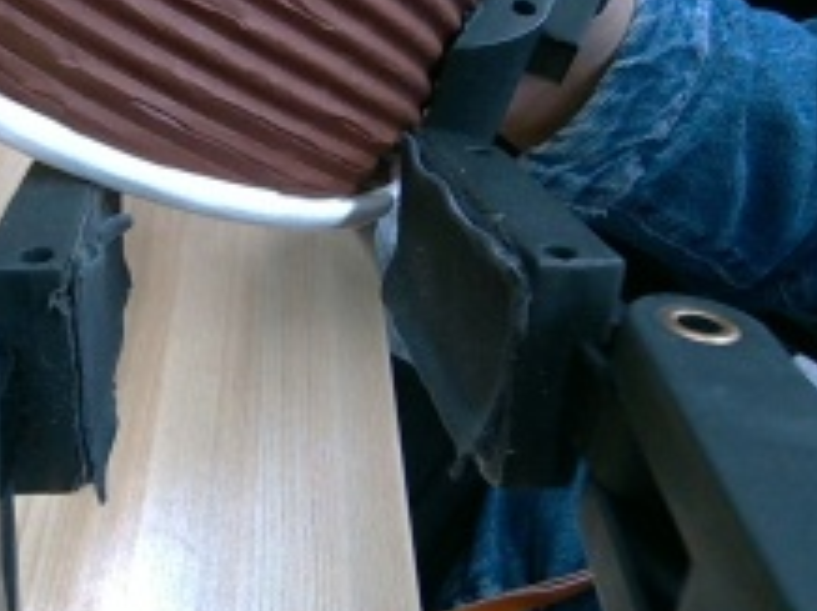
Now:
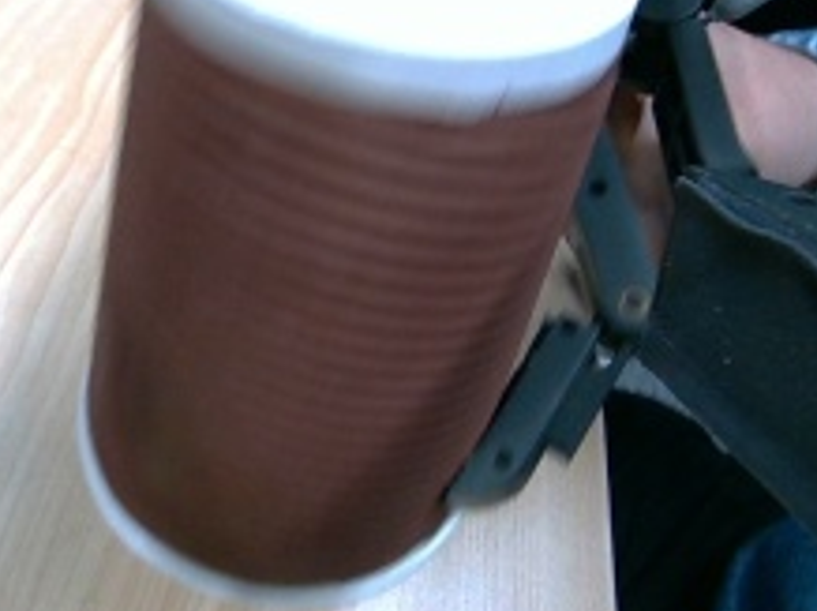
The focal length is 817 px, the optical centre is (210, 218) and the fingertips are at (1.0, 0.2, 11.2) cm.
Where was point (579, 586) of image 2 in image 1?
[374, 496]
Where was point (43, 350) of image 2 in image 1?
out of view
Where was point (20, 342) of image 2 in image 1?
out of view
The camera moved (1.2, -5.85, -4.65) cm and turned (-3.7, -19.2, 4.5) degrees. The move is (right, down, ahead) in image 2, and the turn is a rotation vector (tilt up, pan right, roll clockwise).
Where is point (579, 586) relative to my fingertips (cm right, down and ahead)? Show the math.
In image 1: (374, 496)
Lens distortion: small
Corrected for the turn = (374, 496) rotated by (3.7, 19.2, -4.5) degrees = (708, 446)
Parallax in y = 446 - 586 = -140 px
Pixels from centre = 446 - 218 = 228 px
Depth = (focal length * move down - pixels from centre * move ahead) / parallax = (817 * (-5.85) - 228 * (-4.65)) / (-140) = (-4779.45 - (-1060.2)) / (-140) = -3719.25 / (-140) = 26.6 cm
Right of the camera = (x - centre x) * depth / focal length = (579 - 210) * 26.6 / 817 = 12.0 cm
Down from the camera = (y - centre y) * depth / focal length = (586 - 218) * 26.6 / 817 = 12.0 cm
From the fingertips = (right, down, depth) - fingertips = (12.0, 12.0, 26.6) - (1.0, 0.2, 11.2) = (11.0, 11.8, 15.4) cm
Between the fingers? no
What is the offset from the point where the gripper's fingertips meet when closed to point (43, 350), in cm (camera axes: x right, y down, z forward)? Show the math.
In image 1: out of view, so can't triangulate
Estimated depth: about 29.1 cm
Right of the camera = (x - centre x) * depth / focal length = (43 - 210) * 29.1 / 817 = -5.9 cm
Down from the camera = (y - centre y) * depth / focal length = (350 - 218) * 29.1 / 817 = 4.7 cm
From the fingertips = (right, down, depth) - fingertips = (-5.9, 4.7, 29.1) - (1.0, 0.2, 11.2) = (-6.9, 4.5, 17.9) cm
Between the fingers? no
